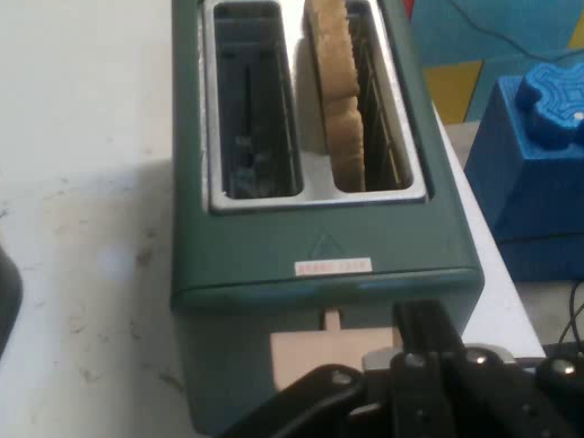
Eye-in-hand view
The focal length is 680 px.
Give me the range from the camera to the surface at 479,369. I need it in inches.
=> about 5.2 inches
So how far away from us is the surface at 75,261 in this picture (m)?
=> about 0.451 meters
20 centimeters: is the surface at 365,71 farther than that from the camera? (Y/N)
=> Y
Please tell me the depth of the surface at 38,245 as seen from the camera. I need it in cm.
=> about 45.8 centimeters
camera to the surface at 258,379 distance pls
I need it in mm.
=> about 324 millimeters
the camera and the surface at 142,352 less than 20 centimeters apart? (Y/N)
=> N
